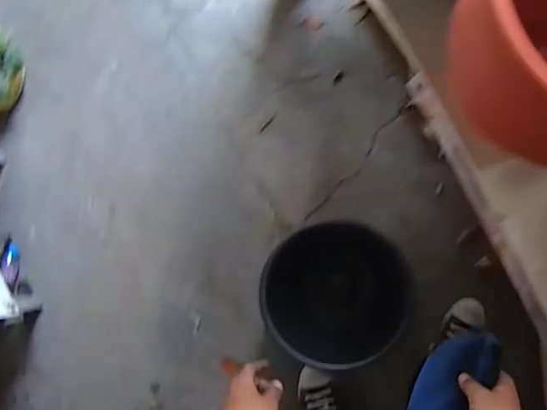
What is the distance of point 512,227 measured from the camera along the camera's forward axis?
0.74 m

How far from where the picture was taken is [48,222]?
4.531 feet

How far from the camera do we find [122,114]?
137.0 cm

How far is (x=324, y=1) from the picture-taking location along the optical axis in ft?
4.23

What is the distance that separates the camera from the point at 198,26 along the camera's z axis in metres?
1.34

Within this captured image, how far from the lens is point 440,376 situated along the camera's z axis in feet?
1.98

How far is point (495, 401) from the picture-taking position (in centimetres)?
52.0

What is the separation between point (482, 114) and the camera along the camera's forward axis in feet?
1.95
